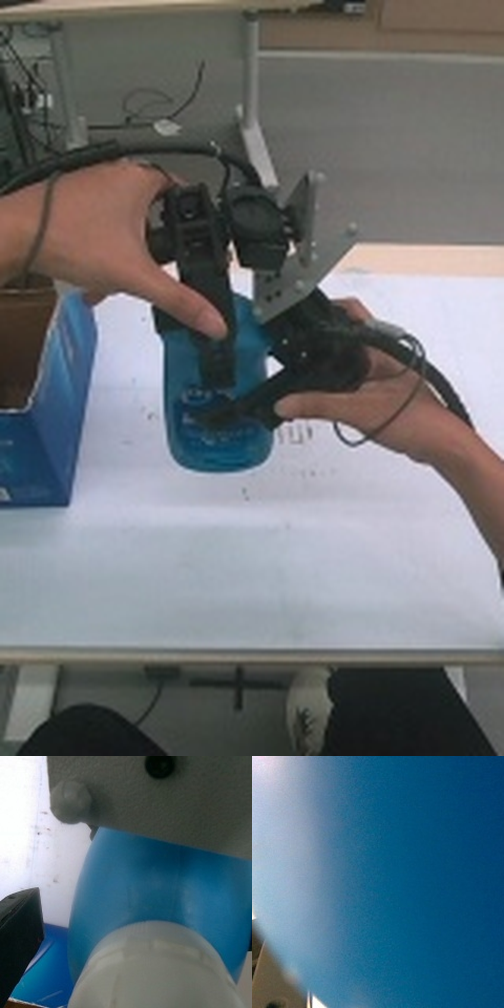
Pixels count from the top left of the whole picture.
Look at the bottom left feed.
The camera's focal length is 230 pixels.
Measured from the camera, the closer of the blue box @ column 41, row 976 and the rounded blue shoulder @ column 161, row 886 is the rounded blue shoulder.
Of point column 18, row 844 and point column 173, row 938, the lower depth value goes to point column 173, row 938.
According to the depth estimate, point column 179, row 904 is 6.9 centimetres from the camera.
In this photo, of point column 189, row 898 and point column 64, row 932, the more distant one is point column 64, row 932.
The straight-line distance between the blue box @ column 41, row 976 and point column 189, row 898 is 24.2 centimetres.
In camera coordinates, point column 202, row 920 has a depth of 7.0 centimetres.
